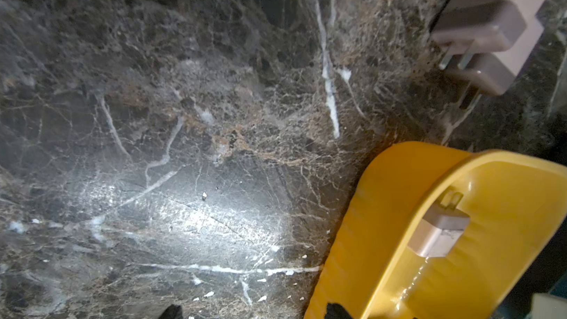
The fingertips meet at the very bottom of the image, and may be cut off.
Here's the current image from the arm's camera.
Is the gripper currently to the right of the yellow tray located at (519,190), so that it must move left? no
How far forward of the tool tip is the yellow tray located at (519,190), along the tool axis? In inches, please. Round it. 4 inches forward.
